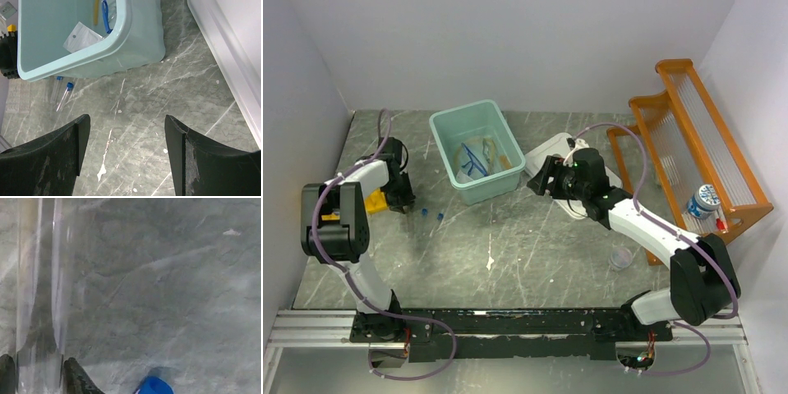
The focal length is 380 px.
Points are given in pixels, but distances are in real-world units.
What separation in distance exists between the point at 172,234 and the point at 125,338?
0.044 m

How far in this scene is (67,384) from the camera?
117 mm

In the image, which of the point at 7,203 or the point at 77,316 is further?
the point at 77,316

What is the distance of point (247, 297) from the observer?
0.148 m

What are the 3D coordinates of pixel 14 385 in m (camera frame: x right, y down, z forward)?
(-0.045, 0.035, 0.140)

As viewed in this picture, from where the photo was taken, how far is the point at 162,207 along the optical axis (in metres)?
0.124

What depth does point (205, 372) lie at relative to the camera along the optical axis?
0.166 meters

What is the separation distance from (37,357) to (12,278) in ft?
0.120

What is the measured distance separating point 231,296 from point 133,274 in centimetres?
3.8

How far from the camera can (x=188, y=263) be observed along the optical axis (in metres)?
0.136

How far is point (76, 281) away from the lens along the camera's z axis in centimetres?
13.2

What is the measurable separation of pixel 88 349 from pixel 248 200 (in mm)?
76

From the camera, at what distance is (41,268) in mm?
127

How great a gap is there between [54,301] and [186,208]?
0.054 m

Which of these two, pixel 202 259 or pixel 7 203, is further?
pixel 202 259

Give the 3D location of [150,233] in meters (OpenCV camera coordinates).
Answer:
(0.006, -0.020, 0.128)

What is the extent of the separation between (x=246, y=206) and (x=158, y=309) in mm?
45

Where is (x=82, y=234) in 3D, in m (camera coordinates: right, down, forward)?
(-0.016, -0.020, 0.124)

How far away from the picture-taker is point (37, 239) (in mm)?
122

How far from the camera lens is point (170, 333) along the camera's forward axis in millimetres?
151
